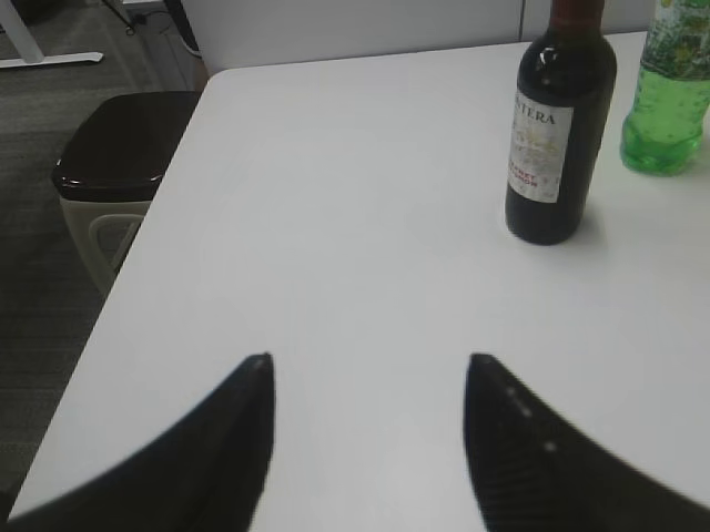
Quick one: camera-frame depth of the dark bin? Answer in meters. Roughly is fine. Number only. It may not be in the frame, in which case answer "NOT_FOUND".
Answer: 0.96
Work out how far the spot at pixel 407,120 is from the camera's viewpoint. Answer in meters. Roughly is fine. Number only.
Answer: 0.60
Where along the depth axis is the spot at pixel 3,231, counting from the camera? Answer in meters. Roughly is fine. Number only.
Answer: 1.60
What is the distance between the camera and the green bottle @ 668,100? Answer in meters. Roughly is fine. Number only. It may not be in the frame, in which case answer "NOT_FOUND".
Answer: 0.45
